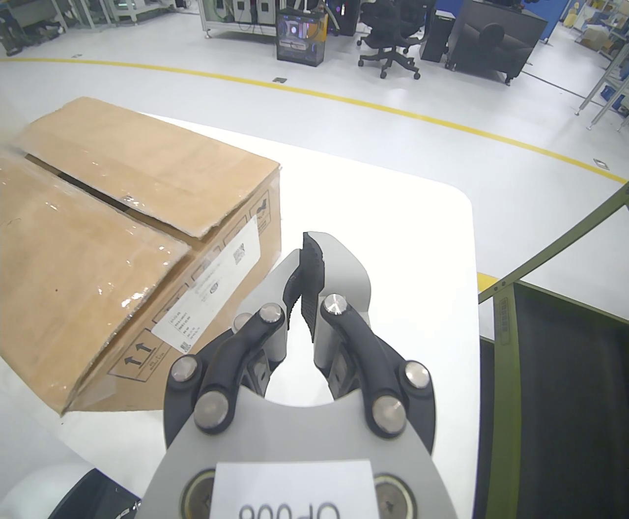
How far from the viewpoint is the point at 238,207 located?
0.660ft

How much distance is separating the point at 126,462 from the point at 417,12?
131.51 inches

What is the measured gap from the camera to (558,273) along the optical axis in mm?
1153

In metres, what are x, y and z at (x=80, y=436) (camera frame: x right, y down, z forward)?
(-0.241, 0.200, 0.231)

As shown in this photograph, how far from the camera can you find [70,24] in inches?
126.24

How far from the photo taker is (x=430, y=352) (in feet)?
0.957

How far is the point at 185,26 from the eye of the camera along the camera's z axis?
3190mm

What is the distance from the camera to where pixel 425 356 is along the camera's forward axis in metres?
0.289

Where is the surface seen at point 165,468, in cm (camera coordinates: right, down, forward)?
(-3.0, 4.7, 4.8)

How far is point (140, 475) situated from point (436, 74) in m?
3.618

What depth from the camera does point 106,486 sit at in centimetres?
45.6

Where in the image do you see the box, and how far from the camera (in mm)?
[99, 207], 190 mm

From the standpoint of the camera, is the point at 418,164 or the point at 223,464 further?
the point at 418,164

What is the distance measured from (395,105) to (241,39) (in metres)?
2.300

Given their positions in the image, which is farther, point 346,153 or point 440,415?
point 346,153

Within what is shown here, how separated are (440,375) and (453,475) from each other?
0.321 ft

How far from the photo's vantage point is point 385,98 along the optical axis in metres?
2.087

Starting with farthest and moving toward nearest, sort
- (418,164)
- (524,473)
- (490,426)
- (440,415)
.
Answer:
(418,164)
(490,426)
(524,473)
(440,415)
